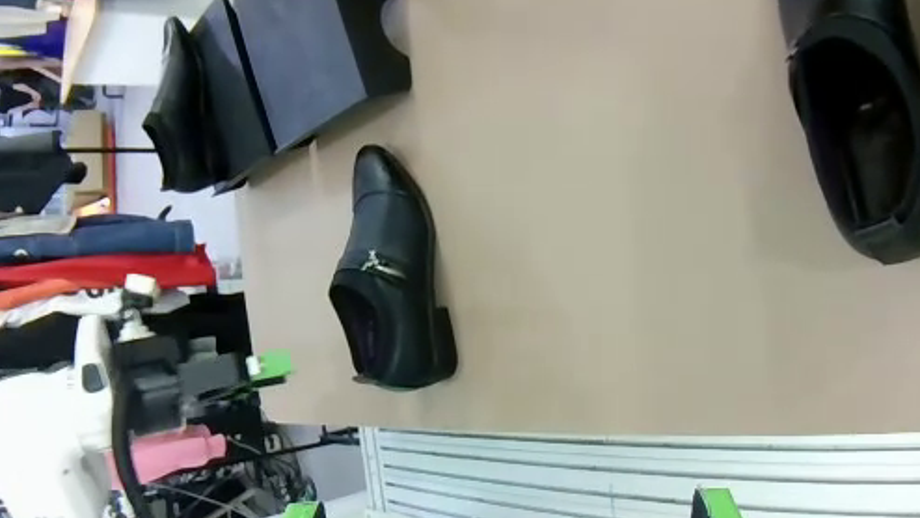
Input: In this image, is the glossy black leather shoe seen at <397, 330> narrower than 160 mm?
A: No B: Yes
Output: B
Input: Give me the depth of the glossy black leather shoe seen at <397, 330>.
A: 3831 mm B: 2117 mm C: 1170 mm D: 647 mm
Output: D
